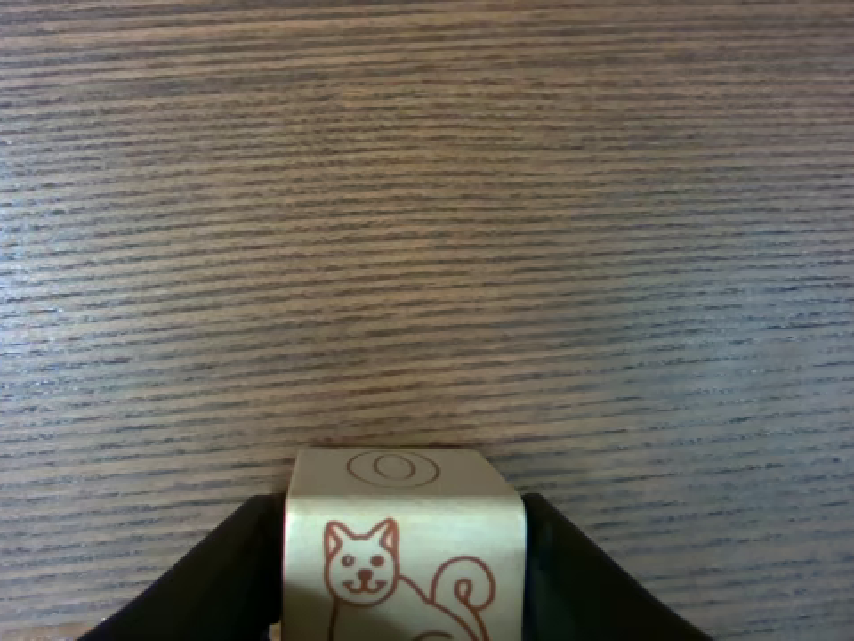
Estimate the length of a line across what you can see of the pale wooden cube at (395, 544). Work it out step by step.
Real size ≈ 3.0 cm
Edge pixels: (285, 544), (523, 544)
Apparent size = 523 - 285 = 238 px
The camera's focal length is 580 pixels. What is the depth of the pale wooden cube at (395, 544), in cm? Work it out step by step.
Depth = focal length * real size / apparent size = 580 * 3.0 / 238 = 7.3 cm
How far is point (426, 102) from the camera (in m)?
0.10
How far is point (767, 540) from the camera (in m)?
0.11
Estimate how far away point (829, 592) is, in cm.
11.2
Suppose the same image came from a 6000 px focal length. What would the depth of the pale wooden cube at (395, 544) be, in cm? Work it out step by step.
Depth = focal length * real size / apparent size = 6000 * 3.0 / 238 = 75.6 cm
